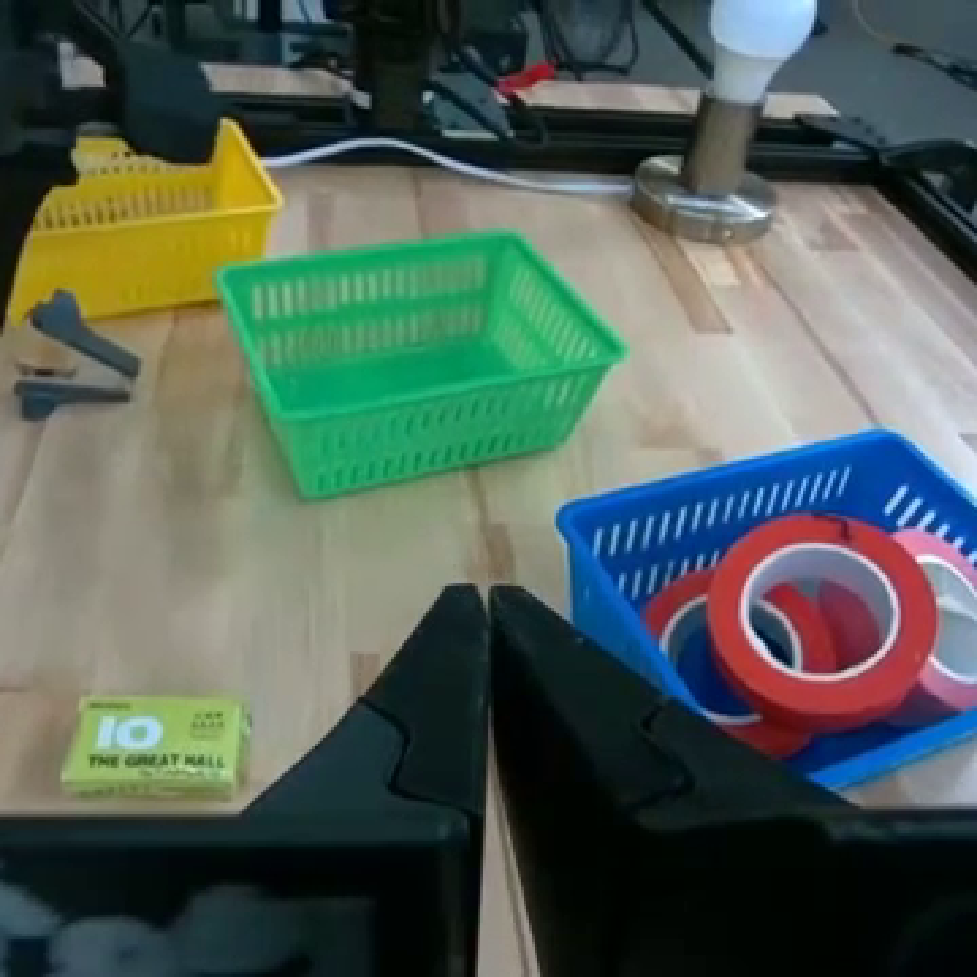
Is the tape at (799, 552) more than 8 cm wide, edge to edge? Return a boolean.
false
Report the longest visible dimension of the yellow-green box at (161, 747).
5.3 cm
I need the width of the yellow-green box at (161, 747).
3.0 cm
Which one is more in the foreground, the yellow-green box at (161, 747) or the green basket at (432, 351)?
the yellow-green box
